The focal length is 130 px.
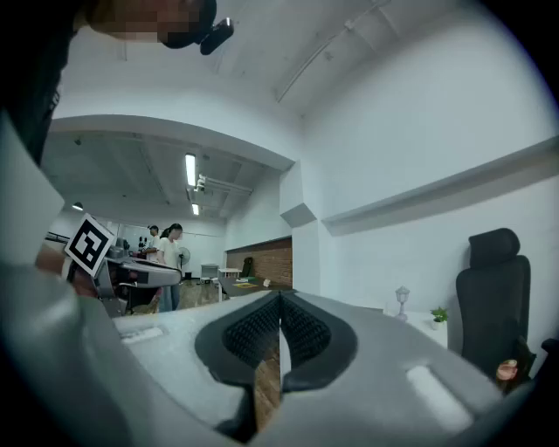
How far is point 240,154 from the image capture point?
126.7 centimetres

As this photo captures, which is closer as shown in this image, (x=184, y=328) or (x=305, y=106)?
(x=184, y=328)

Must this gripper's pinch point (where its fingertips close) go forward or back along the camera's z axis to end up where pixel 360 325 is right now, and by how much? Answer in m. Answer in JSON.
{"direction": "back", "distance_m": 0.055}

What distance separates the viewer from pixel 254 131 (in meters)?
1.184

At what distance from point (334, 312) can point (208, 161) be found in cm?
346.4

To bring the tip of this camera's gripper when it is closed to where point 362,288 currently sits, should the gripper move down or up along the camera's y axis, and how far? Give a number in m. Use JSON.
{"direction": "down", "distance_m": 0.474}

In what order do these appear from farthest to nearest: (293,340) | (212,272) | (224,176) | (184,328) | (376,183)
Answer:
(212,272) → (224,176) → (376,183) → (293,340) → (184,328)

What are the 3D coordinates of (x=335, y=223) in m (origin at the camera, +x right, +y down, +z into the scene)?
(0.545, 0.009, 1.226)

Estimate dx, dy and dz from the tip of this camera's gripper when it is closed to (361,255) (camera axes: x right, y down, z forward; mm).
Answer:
(669, 211, 852)

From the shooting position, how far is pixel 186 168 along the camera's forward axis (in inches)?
94.51

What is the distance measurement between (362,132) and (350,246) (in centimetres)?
99.2

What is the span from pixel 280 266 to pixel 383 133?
1990 mm

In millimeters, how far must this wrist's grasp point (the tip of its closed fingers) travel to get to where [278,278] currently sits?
2051

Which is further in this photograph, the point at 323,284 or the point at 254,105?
the point at 254,105

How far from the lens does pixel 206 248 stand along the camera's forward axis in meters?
5.441

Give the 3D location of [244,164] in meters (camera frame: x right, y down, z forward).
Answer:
(-0.808, -1.322, 2.771)

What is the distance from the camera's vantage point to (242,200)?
411.8 centimetres

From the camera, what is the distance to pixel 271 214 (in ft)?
7.226

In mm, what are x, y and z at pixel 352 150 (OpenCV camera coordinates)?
(619, -620, 958)

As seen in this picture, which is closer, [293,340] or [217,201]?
[293,340]

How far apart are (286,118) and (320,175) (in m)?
1.027

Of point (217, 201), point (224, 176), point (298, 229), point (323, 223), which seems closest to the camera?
point (323, 223)

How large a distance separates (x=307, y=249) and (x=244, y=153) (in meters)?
1.174

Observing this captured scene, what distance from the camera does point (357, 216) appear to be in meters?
1.038

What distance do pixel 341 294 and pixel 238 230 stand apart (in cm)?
356.4

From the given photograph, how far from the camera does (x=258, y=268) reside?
2.618 m

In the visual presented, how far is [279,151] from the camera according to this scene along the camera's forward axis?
1.287 m
